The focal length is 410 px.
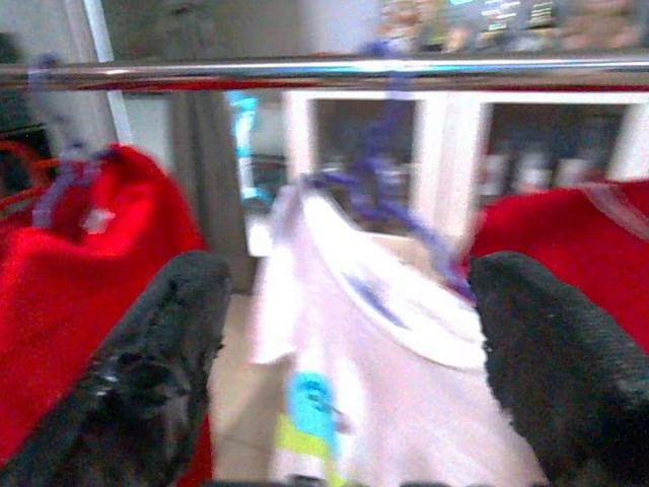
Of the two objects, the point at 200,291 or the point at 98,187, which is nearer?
the point at 200,291

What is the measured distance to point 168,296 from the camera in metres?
0.07

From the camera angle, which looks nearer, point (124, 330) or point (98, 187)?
point (124, 330)

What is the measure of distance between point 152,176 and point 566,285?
1.408ft

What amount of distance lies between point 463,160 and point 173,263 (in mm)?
788

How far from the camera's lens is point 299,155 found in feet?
3.04

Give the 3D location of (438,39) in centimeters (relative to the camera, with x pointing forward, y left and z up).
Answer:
(97.9, -27.6, 48.5)

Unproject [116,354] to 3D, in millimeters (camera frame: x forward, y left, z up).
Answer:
(62, 32, -18)

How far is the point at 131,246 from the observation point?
1.231ft

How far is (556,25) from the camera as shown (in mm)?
870

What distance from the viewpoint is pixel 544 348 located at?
7.5cm

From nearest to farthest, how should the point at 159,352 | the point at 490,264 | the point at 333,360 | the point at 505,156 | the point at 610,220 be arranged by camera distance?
the point at 159,352 → the point at 490,264 → the point at 610,220 → the point at 333,360 → the point at 505,156

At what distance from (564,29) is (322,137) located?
56.3 centimetres

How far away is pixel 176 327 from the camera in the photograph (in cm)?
6.8

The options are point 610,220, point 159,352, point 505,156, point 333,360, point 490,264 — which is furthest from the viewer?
point 505,156

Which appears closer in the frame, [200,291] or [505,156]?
[200,291]

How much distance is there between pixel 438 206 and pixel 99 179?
64.2cm

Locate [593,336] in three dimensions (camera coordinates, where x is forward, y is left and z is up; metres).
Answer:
(0.065, -0.043, -0.016)

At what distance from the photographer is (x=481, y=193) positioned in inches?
32.32

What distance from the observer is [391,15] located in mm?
1012

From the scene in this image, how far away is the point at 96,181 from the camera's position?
0.38 m

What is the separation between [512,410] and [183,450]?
6.6cm
